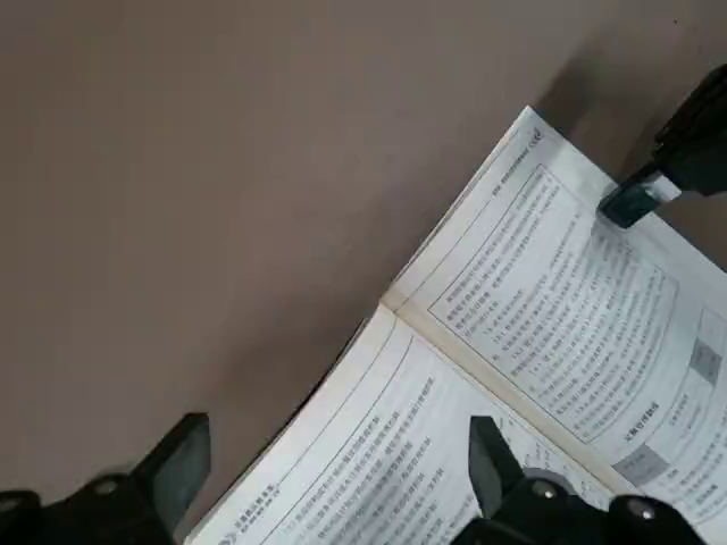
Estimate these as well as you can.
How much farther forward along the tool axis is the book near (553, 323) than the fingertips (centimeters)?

9.2 centimeters

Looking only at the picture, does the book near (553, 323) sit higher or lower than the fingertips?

Higher

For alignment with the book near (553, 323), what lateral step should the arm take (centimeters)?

Right by 11.1 centimeters

